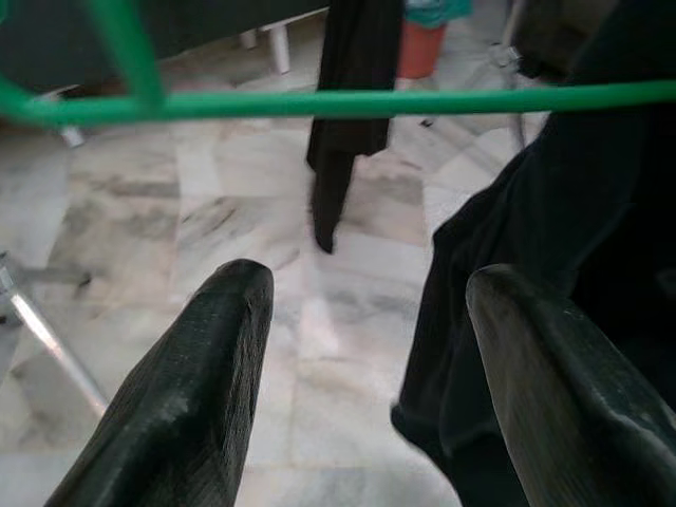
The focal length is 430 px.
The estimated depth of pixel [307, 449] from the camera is 77.2 cm.
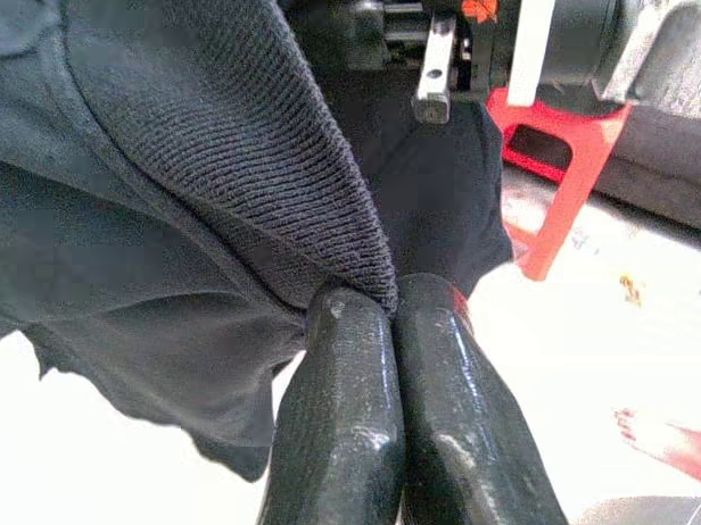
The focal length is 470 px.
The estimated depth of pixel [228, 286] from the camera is 11.9 cm.
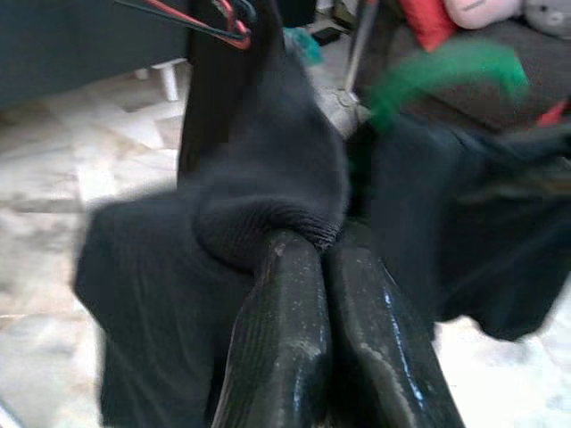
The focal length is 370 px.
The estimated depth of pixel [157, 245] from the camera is 10.3 cm.
